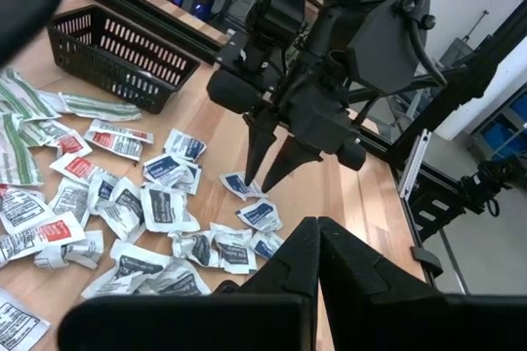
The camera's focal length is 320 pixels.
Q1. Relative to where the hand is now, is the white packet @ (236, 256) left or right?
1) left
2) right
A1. 1

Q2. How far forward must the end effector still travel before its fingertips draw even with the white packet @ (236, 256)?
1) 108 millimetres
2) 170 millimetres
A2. 2

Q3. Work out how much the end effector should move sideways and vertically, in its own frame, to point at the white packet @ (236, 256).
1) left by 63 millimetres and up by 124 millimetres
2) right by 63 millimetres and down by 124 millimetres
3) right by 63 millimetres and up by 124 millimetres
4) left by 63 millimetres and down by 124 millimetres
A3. 4

